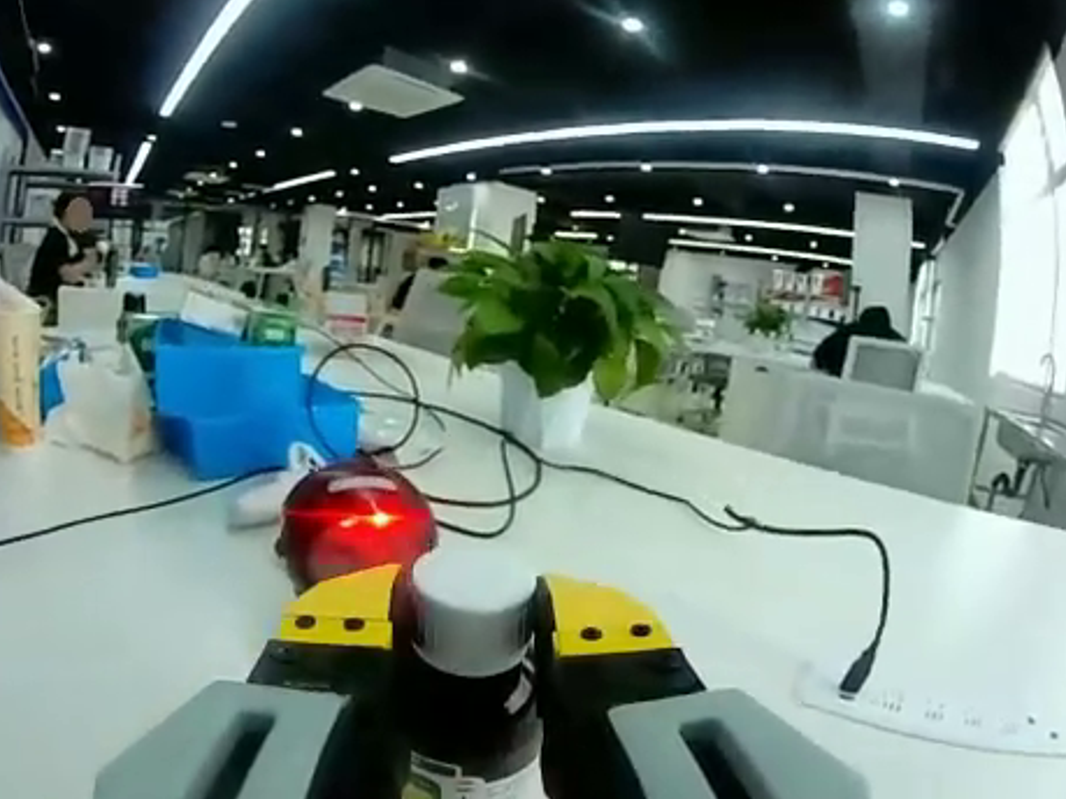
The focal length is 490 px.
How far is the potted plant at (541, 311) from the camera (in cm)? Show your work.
Real span: about 25.9 cm
Endpoints: (492, 251), (611, 397)
Span in the image = sqrt((611 - 492)^2 + (397 - 251)^2) = 188 px
Depth = focal length * real span / span in the image = 490 * 25.9 / 188 = 67.5 cm
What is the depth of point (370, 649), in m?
0.070
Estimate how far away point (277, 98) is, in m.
4.353
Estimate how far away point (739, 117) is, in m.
3.310
